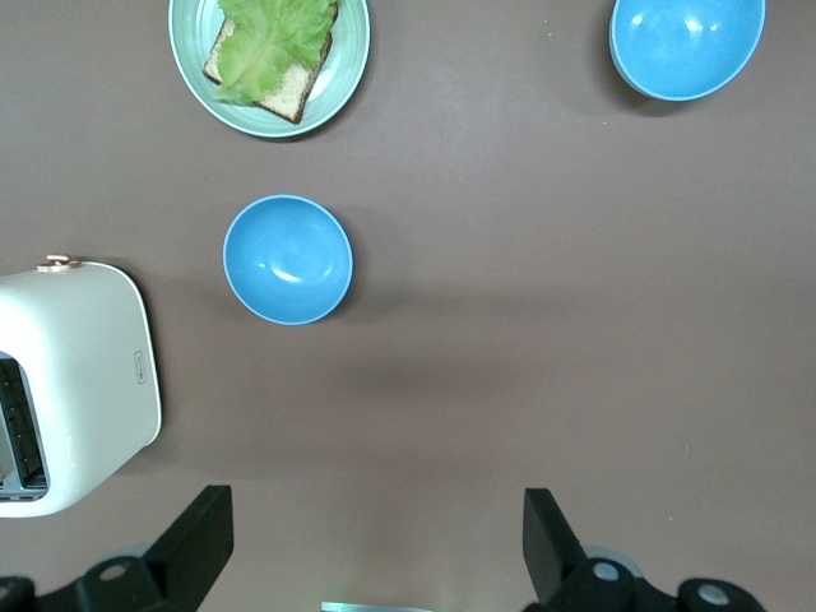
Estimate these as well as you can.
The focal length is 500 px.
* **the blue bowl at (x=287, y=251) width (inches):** 5
